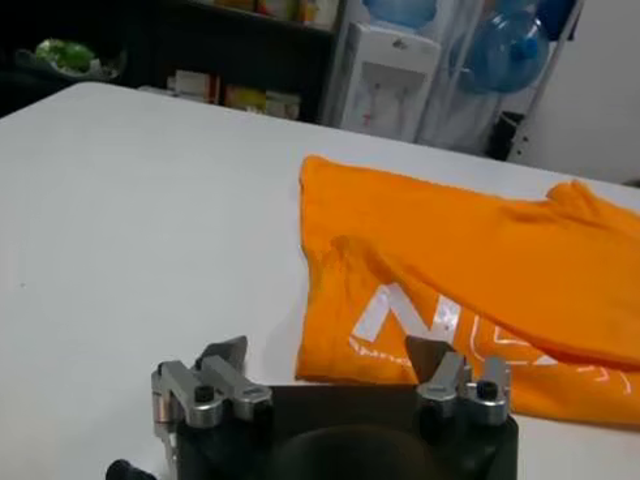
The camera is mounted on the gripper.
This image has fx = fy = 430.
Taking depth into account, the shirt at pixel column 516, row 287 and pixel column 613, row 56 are 210.2 centimeters apart.
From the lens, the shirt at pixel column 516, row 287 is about 35.2 centimeters away.
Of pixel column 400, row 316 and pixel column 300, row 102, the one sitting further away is pixel column 300, row 102.
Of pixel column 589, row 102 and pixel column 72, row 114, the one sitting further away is pixel column 589, row 102.
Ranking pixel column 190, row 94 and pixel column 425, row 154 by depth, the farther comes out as pixel column 190, row 94.
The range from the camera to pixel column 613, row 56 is 190.6 centimeters.
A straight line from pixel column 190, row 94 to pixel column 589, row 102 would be 180.0 centimeters long.
